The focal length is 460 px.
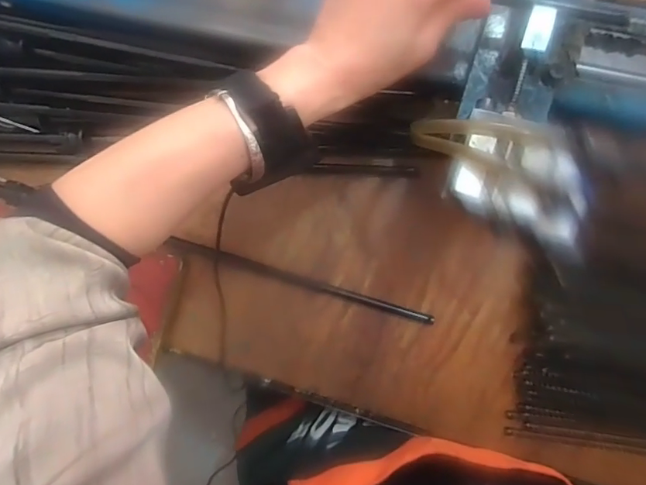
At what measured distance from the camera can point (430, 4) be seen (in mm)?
294

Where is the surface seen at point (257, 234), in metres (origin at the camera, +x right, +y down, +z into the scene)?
(-0.067, -0.008, 0.472)

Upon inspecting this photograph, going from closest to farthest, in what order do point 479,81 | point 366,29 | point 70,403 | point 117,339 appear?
1. point 70,403
2. point 117,339
3. point 366,29
4. point 479,81

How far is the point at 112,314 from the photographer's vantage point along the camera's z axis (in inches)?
9.07

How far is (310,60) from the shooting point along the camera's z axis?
30.1 centimetres

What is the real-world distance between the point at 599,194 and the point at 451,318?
0.18 metres

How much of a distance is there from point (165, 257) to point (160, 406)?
0.26 metres

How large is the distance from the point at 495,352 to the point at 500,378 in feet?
0.08

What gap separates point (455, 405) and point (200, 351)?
0.854 feet

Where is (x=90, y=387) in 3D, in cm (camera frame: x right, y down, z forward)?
(-10.5, 6.5, 20.1)

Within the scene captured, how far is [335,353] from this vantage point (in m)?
0.45

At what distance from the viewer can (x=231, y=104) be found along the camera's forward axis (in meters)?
0.28

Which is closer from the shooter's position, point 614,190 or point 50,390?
point 50,390

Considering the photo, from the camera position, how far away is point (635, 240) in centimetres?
44.8

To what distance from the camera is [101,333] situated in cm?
21.4

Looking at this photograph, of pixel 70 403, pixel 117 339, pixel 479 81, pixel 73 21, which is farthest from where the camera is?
pixel 73 21

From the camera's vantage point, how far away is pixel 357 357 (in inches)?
17.72

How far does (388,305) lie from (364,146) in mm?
157

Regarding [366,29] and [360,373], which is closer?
[366,29]

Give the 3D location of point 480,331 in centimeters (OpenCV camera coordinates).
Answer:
(14.6, 8.3, 44.2)

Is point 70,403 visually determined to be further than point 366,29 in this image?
No

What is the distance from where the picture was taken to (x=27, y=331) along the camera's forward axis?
20.3 cm

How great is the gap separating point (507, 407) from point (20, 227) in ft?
1.38
